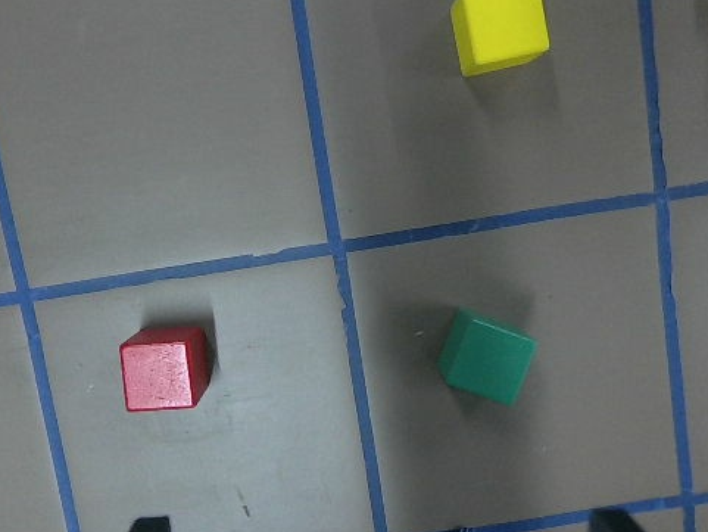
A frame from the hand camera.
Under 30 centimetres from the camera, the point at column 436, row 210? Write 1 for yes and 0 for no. 0
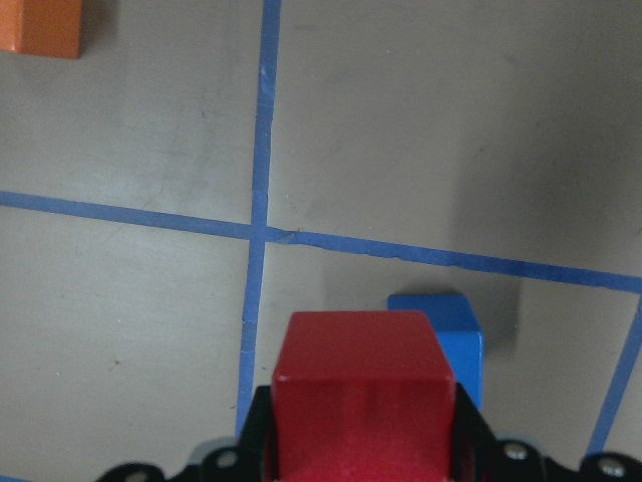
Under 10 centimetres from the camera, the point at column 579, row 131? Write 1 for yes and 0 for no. 0
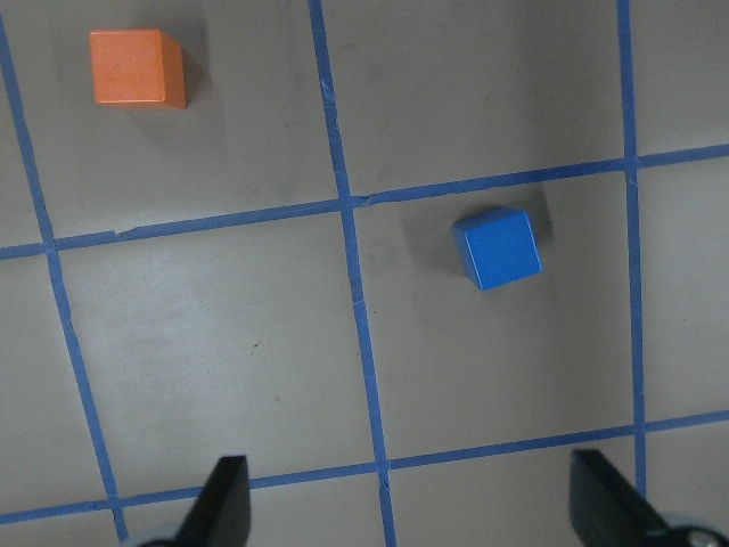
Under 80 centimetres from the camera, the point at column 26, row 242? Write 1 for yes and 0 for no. 1
